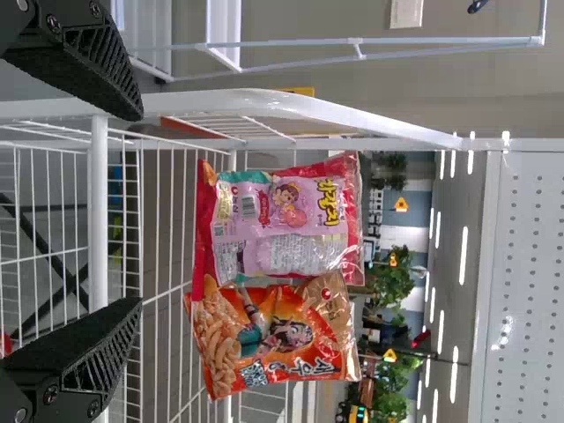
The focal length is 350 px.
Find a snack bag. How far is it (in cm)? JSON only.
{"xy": [275, 334], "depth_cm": 43.7}
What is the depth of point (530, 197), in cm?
40.5
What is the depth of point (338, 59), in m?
1.356
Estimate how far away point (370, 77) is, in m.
1.416
